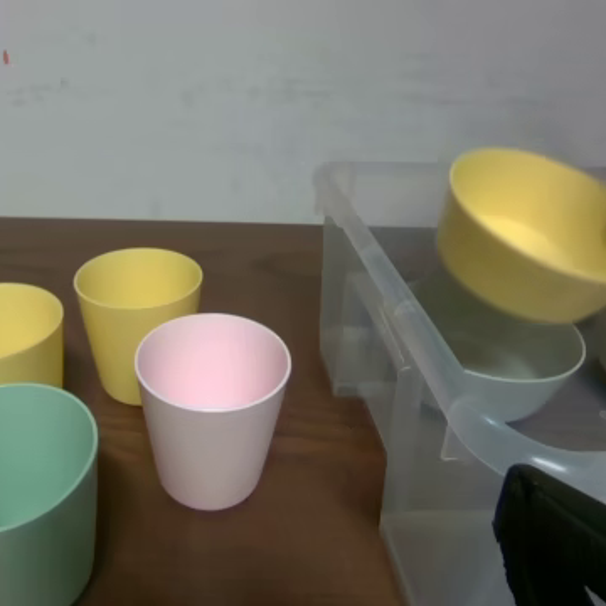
### Tell me whether the mint cup at pixel (14, 435) is left or right of the end effector.
left

### How big is the sideways gap from the hand to the yellow bowl at pixel (546, 201), and which way in cm? Use signs: + is left.
-19.5

### side-to-side offset of the pink cup at pixel (212, 356) from fingertips
Answer in cm. Count left as positive.
0.7

### The pink cup at pixel (212, 356): how far in front of the fingers, along the direction the hand points in cm?
18.9

### How far is the yellow bowl at pixel (546, 201) beyond where the jaws currently end, along the gripper axis in cm?
25.4

